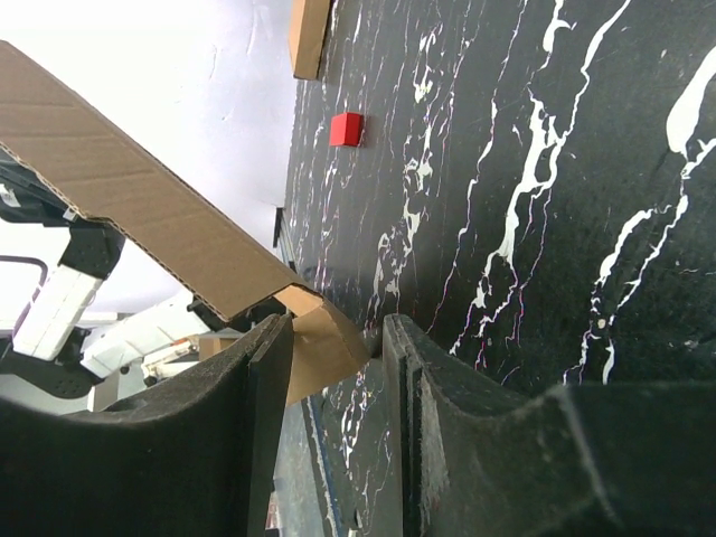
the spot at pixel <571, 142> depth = 6.0 in
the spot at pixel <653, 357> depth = 4.7 in
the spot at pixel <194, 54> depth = 29.7 in
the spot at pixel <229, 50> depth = 30.1 in
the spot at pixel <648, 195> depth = 4.8 in
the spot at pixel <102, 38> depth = 28.2 in
